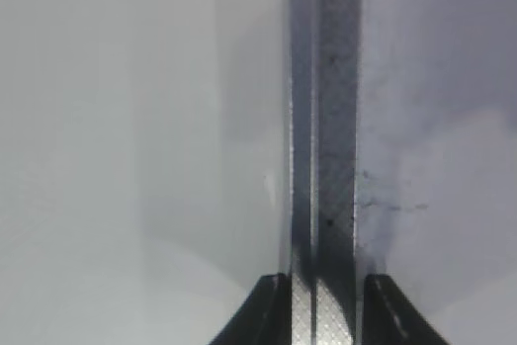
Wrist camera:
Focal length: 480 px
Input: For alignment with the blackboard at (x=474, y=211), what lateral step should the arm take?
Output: 3.8 centimeters to the right
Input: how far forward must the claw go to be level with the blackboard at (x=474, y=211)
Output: 1.2 centimeters
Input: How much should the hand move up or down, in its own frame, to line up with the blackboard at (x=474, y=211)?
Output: 2.2 centimeters up
